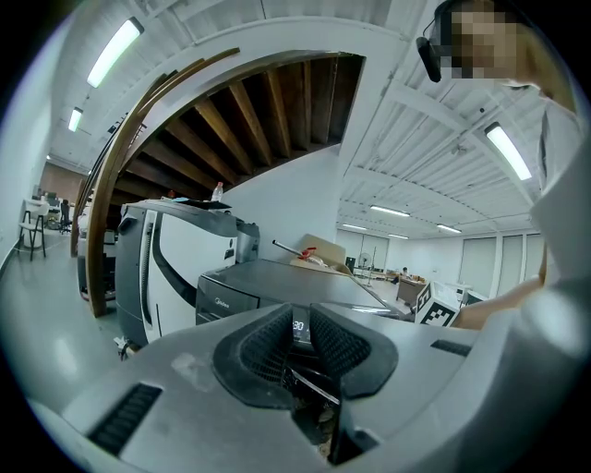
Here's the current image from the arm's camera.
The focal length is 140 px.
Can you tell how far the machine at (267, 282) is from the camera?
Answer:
I'd estimate 44.5 centimeters.
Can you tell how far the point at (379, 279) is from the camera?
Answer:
I'd estimate 508.7 centimeters.
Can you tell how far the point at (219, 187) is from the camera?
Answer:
I'd estimate 86.3 centimeters.
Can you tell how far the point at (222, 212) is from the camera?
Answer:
I'd estimate 73.3 centimeters.
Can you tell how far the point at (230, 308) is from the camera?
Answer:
I'd estimate 32.5 centimeters.
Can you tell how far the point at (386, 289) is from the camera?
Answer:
I'd estimate 451.9 centimeters.
